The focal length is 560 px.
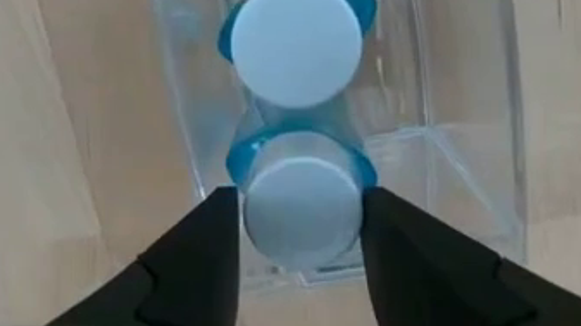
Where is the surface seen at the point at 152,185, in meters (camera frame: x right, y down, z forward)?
(-0.052, 0.008, 0.207)

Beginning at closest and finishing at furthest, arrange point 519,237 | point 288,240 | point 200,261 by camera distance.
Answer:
point 200,261 → point 288,240 → point 519,237

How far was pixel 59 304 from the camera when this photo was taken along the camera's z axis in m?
0.225

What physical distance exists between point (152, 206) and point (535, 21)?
0.487ft

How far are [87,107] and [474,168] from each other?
140 mm

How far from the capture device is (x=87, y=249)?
0.216 m

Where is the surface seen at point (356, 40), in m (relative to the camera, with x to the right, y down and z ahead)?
(0.011, -0.021, 0.096)

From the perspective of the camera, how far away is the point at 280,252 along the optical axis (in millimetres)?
106

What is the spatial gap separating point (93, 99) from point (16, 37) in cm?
3.4

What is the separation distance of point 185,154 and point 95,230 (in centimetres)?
4.8

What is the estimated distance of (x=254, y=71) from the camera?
9.7cm

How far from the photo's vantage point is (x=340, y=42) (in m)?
0.096

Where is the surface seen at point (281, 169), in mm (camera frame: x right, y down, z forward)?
(-2, 1, 104)

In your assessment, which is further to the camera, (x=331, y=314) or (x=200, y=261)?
(x=331, y=314)

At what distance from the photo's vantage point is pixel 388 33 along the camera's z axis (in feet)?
0.612

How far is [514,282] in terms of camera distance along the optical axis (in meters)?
0.072

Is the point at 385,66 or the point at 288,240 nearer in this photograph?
the point at 288,240

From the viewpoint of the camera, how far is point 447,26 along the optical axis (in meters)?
0.186

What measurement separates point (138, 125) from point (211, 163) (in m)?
0.029

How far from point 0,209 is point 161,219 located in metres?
0.063

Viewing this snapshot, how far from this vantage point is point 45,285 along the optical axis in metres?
0.222

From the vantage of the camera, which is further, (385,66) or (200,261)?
(385,66)

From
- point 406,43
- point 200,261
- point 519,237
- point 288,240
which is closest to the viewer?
point 200,261
